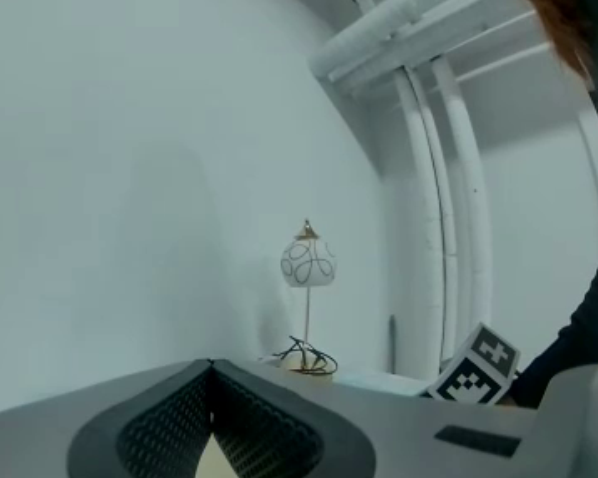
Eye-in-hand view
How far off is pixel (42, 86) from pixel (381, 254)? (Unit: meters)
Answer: Around 1.50 meters.
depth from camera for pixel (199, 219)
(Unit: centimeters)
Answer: Around 63 centimeters.
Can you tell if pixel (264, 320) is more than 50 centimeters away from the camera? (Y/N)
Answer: Y.
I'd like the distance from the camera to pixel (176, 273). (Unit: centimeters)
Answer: Around 57 centimeters.
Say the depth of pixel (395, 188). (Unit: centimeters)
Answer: Around 145 centimeters.
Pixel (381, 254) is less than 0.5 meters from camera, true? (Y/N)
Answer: N.
